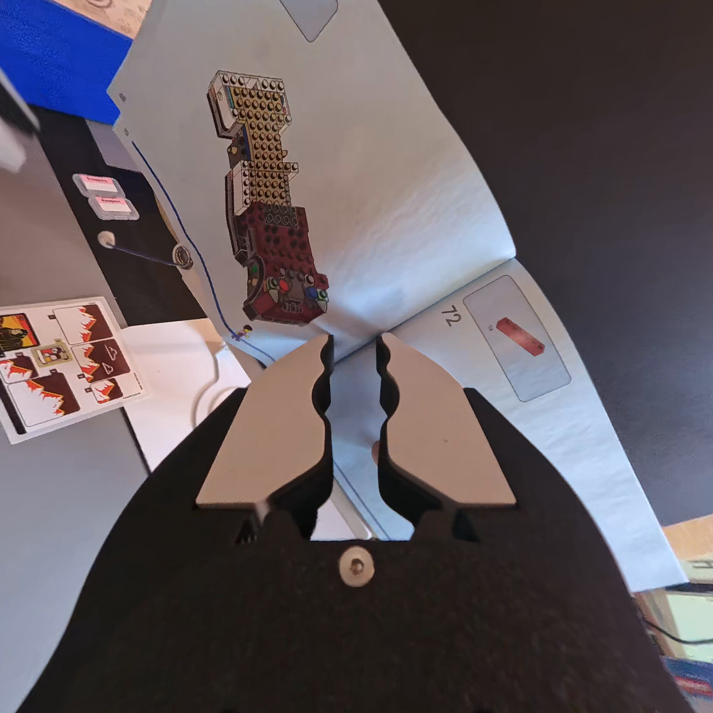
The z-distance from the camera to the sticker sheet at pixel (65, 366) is 22.7 cm.
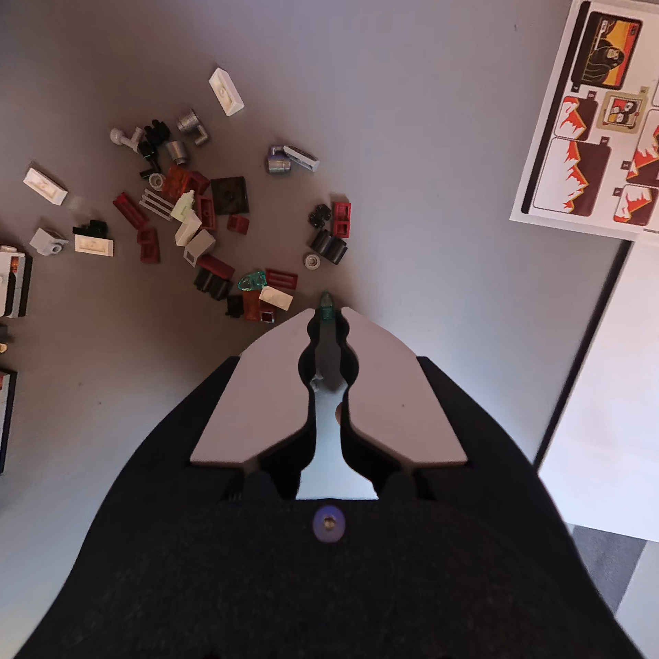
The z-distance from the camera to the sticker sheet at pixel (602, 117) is 13.1 cm.
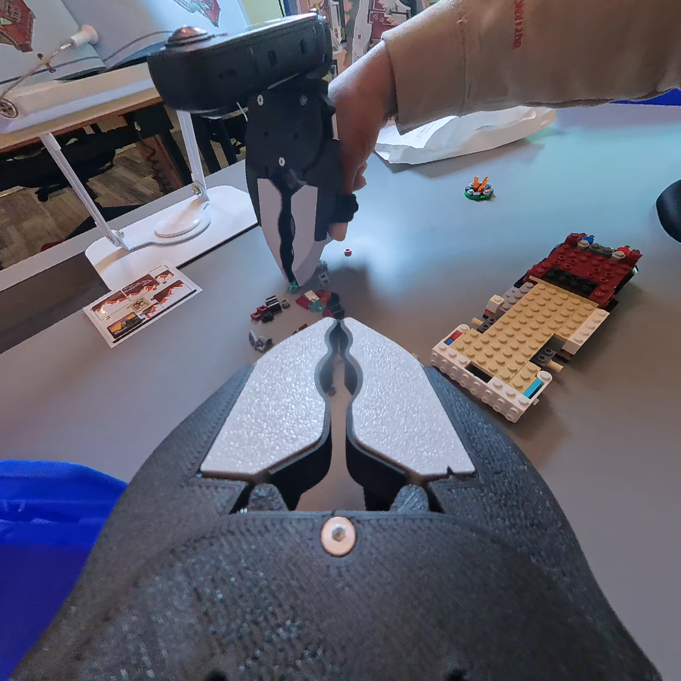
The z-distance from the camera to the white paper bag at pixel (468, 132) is 41.0 cm.
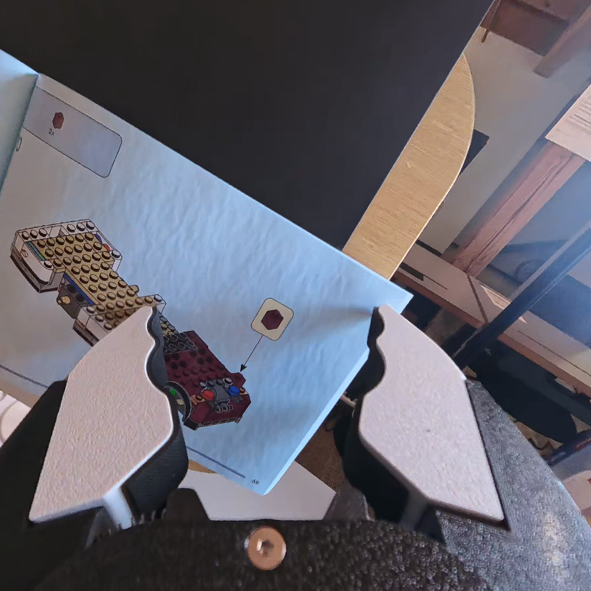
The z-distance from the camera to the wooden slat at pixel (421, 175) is 14.3 cm.
